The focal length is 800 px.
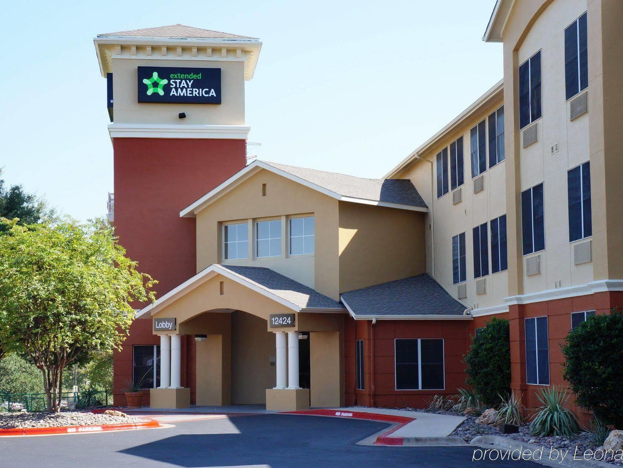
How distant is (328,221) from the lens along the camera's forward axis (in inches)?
1083

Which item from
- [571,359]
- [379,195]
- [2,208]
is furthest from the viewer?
[2,208]

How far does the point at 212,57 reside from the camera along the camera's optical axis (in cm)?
3289

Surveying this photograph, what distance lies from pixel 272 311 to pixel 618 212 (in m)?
13.3

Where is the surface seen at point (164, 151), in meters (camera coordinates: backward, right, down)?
(-31.97, -5.88, -3.29)

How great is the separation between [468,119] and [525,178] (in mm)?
5805

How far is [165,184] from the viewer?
31.7m

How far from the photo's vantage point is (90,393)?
31.1 metres

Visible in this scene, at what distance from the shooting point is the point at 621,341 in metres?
14.3

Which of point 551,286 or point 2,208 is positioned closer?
point 551,286

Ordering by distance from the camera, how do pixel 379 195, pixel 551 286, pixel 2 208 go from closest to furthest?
1. pixel 551 286
2. pixel 379 195
3. pixel 2 208

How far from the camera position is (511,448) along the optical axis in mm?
15308

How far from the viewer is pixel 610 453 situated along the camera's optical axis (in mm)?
13209

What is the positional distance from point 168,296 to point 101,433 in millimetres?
8905

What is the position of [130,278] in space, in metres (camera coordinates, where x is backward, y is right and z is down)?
(-23.59, -5.33, 1.32)

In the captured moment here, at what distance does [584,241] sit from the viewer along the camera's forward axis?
53.6ft

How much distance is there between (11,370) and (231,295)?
36.1 metres

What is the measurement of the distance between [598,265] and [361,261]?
1289 centimetres

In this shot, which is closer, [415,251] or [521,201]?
[521,201]

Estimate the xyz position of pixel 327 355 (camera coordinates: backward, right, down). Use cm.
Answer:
(-2728, 54, 412)

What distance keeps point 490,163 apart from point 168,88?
14.7 metres

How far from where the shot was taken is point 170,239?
31.5m

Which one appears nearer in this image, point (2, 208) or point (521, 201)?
point (521, 201)
